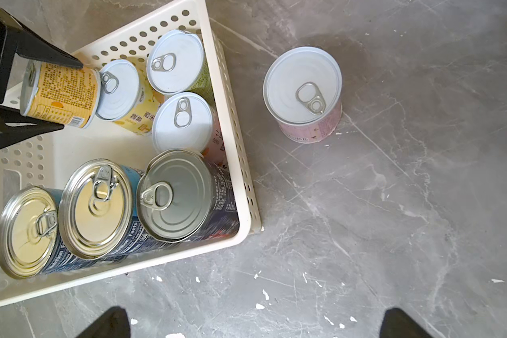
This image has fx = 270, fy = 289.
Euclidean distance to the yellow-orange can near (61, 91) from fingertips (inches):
12
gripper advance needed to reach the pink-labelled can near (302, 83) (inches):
8
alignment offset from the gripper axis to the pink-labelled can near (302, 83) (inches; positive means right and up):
[2, 2]
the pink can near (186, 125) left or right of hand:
left
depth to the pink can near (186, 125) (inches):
12
